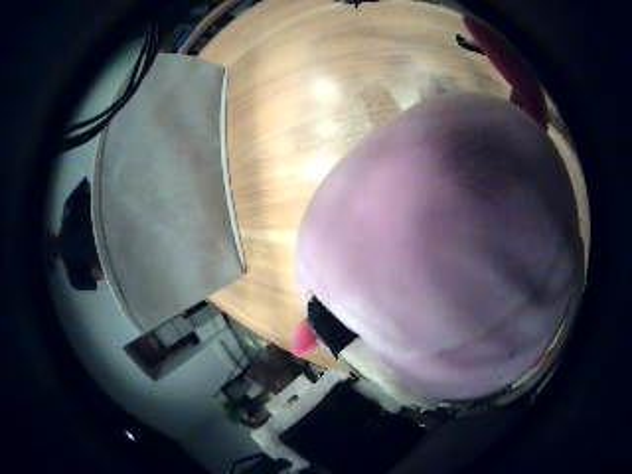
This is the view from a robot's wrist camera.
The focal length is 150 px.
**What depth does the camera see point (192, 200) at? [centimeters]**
About 12.6 centimeters.

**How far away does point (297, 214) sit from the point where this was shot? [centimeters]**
Around 12.8 centimeters.

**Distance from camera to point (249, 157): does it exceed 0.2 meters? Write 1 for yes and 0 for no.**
0

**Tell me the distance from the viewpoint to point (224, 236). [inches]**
About 6.4 inches from the camera.

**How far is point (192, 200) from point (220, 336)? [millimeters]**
About 3498 millimeters.

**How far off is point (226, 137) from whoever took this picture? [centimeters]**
It's about 15.0 centimeters away.

